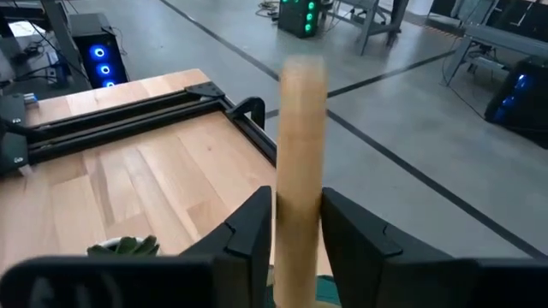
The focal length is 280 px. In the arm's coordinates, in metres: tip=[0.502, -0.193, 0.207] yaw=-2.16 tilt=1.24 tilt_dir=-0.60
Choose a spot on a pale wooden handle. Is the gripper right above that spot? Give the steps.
Pale wooden handle: pixel (300, 162)
Spot straight below the gripper: (299, 200)
Gap right in the picture: about -0.003 m
Gap up in the picture: about 0.001 m
Picture right, in the arm's axes = (cos(yaw), sin(yaw)) = (cos(-2.16), sin(-2.16)) = (-0.556, -0.831)
Picture up, in the arm's axes = (-sin(yaw), cos(yaw)) = (0.831, -0.556)
Move = gap right * picture right + gap up * picture up = -0.003 * (-0.556, -0.831) + 0.001 * (0.831, -0.556) = (0.002, 0.002) m
Goal = tip + move = (0.502, -0.193) + (0.002, 0.002) = (0.504, -0.191) m
Length of the move = sqrt(0.002^2 + 0.002^2) = 0.003 m
Lined up (within 0.02 m)? 0.003 < 0.02, so yes
